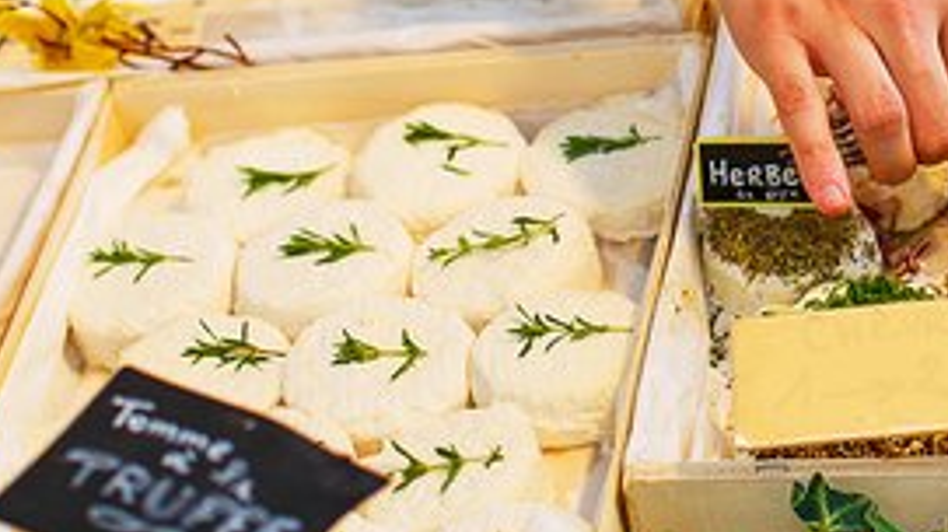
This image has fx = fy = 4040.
When you look at this picture and think about how far things are from the camera, which would you say is nearer, the black chalkboard tag seen at (x=183, y=491) or the goat cheese round seen at (x=439, y=162)? Use a full sentence.
=> Between the black chalkboard tag seen at (x=183, y=491) and the goat cheese round seen at (x=439, y=162), the lens is nearest to the black chalkboard tag.
